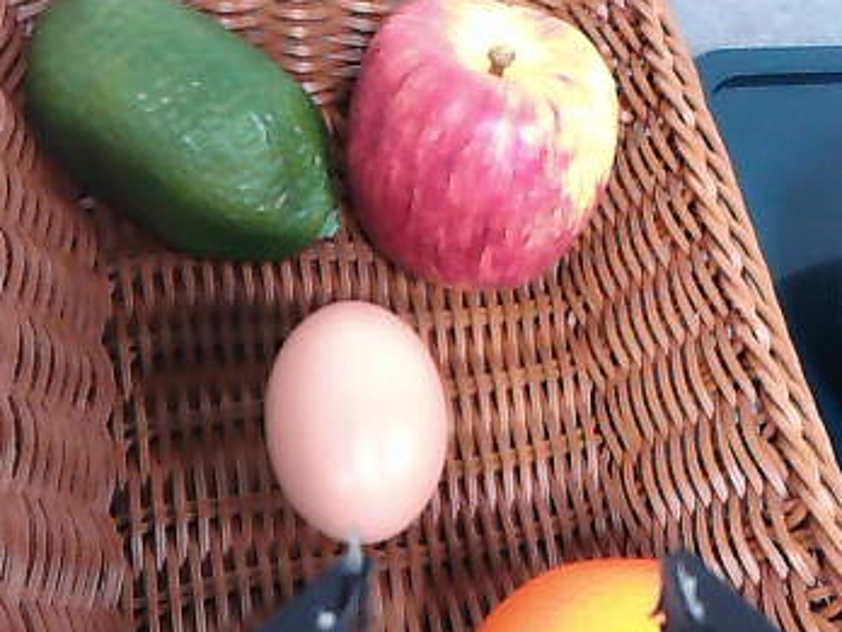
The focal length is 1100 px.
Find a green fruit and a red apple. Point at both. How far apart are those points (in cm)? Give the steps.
Green fruit: pixel (160, 107), depth ≈ 25.9 cm
Red apple: pixel (482, 131), depth ≈ 26.1 cm
Offset in the image plane ≈ 7.6 cm
Depth offset = 26.1 - 25.9 = 0.2 cm
Distance = √(offset in the image plane² + depth offset²) = √(7.6² + 0.2²) = 7.6 cm
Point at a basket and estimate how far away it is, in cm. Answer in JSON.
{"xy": [105, 529], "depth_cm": 25.8}
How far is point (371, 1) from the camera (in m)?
0.322
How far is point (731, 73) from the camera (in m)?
0.395
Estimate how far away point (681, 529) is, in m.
0.289
